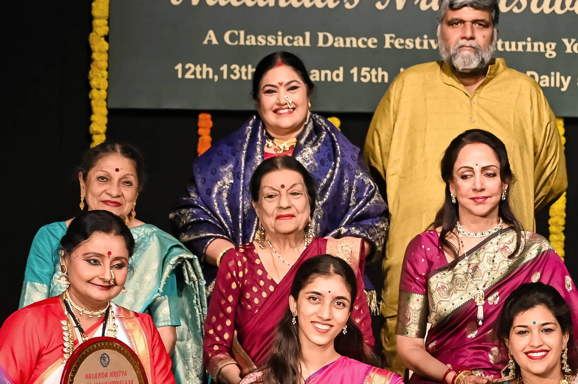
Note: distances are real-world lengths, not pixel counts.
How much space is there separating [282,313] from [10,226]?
199 centimetres

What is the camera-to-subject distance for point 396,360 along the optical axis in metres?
4.64

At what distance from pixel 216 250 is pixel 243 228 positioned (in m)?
0.17

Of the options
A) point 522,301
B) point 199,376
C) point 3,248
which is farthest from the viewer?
point 3,248

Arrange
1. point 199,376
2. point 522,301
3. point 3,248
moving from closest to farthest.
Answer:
point 522,301, point 199,376, point 3,248

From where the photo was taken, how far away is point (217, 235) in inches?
187

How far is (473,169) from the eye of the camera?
4.25 meters

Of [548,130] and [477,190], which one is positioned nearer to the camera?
[477,190]

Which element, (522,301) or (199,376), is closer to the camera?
(522,301)

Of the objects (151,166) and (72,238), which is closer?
(72,238)

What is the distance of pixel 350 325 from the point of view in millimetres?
3976

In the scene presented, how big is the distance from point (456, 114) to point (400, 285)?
3.09 ft

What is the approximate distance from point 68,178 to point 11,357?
2107mm

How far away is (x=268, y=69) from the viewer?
15.9ft

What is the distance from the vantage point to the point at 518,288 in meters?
3.72

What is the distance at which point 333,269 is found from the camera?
376 centimetres

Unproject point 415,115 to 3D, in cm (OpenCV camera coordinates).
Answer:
(50, -30, 505)

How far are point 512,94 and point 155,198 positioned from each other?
68.0 inches

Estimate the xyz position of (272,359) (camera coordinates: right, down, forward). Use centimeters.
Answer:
(-5, 49, 374)

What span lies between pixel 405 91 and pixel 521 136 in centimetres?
49

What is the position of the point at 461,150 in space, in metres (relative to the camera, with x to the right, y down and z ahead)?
(0.58, -0.14, 4.28)

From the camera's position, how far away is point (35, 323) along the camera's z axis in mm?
3805

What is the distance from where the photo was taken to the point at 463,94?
503 centimetres
